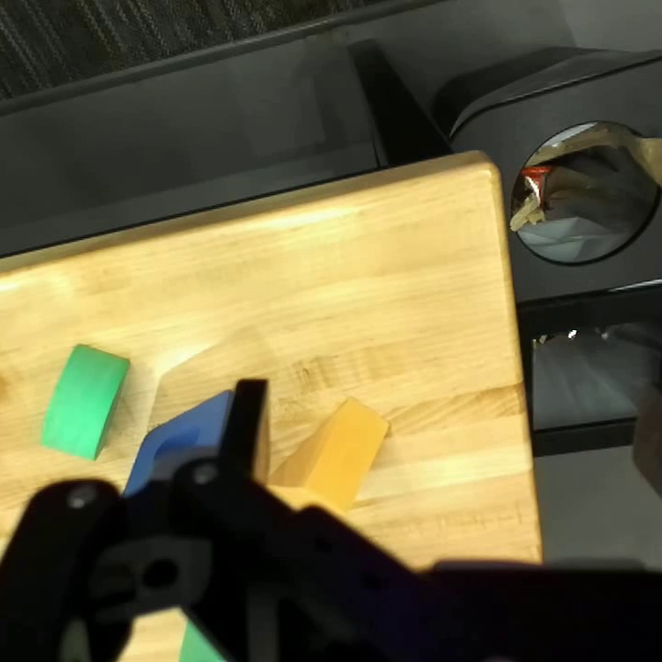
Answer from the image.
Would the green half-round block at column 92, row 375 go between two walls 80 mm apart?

Yep.

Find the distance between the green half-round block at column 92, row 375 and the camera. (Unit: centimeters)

About 43.9 cm.

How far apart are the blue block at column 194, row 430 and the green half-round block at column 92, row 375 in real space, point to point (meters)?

About 0.075 m.

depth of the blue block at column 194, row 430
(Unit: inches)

About 17.7 in.

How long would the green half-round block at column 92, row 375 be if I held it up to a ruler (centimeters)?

About 6.9 cm.

